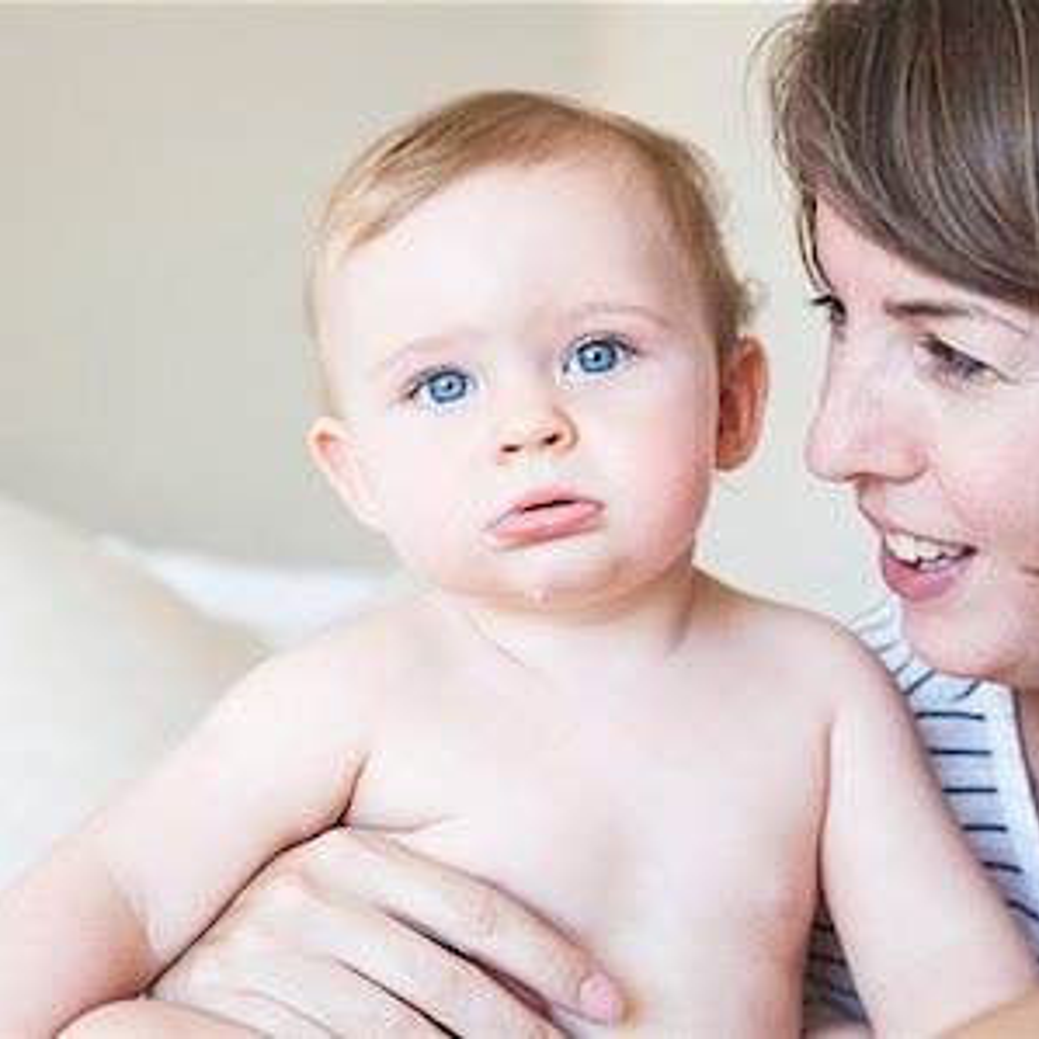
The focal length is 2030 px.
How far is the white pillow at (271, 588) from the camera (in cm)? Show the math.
Edges: (104, 547), (408, 581)
Real span ≈ 28.6 cm
Span in pixels = √((408 − 104)² + (581 − 547)²) = 306 px
Depth = focal length × real span ÷ span in pixels = 2030 × 28.6 ÷ 306 = 189.7 cm
